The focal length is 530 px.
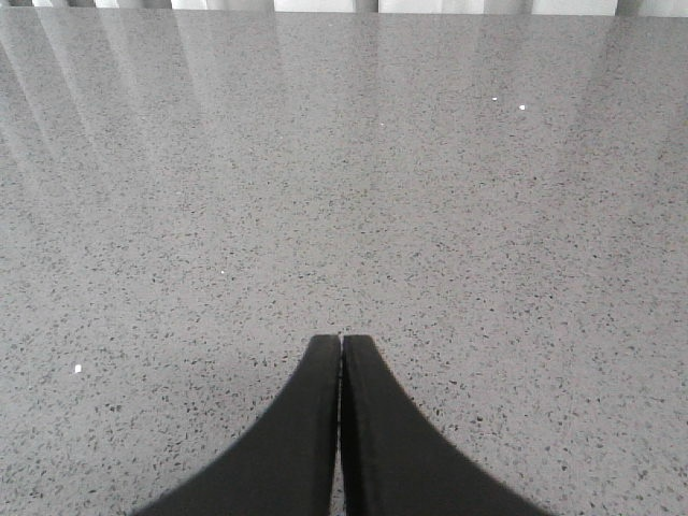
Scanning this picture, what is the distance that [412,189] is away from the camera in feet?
1.361

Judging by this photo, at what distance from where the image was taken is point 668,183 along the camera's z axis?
1.349ft

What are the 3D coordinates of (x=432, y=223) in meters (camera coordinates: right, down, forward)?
(0.068, -0.016, 0.387)

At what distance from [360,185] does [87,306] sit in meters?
0.213

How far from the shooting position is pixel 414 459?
6.8cm

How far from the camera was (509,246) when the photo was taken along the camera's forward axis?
0.367 m

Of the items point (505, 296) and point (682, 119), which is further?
point (682, 119)

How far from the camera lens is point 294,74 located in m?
0.552

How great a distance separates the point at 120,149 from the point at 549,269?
36.2 centimetres

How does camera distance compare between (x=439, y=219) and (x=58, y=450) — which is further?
(x=439, y=219)

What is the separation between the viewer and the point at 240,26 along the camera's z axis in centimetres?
64.0

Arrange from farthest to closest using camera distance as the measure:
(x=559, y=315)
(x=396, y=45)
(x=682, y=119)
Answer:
(x=396, y=45) > (x=682, y=119) > (x=559, y=315)

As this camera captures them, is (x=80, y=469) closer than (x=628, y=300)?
Yes

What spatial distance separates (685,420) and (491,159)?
0.235 m

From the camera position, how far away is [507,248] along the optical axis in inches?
14.43

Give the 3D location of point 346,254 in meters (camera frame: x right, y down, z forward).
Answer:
(0.004, 0.006, 0.367)

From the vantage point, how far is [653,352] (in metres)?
0.305

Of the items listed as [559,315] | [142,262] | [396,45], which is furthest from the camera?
[396,45]

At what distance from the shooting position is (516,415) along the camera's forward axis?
281 mm

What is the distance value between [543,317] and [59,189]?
1.224 feet

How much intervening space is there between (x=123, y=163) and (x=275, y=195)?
0.459ft

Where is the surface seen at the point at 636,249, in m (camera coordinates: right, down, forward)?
(0.201, 0.003, 0.363)

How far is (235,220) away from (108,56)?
32.8 centimetres
